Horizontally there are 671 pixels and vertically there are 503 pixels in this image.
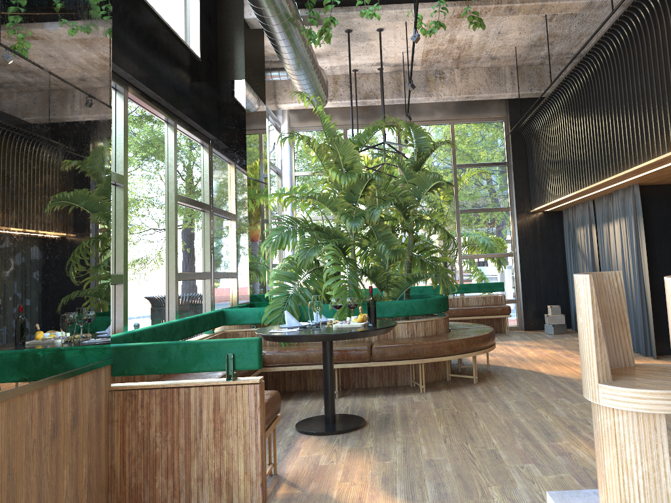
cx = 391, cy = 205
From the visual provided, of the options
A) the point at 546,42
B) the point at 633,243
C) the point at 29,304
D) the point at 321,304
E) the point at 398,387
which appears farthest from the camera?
the point at 546,42

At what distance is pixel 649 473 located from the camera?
2.03m

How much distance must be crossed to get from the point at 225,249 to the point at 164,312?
1266mm

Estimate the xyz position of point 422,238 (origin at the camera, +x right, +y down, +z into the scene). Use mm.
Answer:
(557, 588, 10335)

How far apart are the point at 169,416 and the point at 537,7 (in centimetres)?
551

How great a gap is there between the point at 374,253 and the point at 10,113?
14.6ft

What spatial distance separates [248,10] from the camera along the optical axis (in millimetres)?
6371

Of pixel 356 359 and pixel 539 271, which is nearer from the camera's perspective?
pixel 356 359

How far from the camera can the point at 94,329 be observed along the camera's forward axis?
9.55ft

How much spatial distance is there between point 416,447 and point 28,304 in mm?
2490

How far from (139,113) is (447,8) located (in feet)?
11.4

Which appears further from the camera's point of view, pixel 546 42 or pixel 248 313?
pixel 546 42

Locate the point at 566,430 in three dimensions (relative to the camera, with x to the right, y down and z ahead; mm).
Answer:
(1216, 1561, 4024)

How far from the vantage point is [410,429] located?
4231 mm

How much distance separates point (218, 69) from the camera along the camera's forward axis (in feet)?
20.6

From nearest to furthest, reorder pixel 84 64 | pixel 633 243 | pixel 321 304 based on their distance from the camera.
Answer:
pixel 84 64 < pixel 321 304 < pixel 633 243

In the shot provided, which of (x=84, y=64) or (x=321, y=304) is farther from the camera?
(x=321, y=304)

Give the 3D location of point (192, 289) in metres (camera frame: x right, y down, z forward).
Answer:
(-1.91, 0.82, 5.60)

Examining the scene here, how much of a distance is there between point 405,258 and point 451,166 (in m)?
4.35

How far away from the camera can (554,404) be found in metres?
4.77

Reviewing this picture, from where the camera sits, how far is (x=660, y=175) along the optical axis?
629cm

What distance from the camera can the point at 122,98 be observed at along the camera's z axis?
4204 mm

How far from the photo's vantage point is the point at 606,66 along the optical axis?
21.2 feet
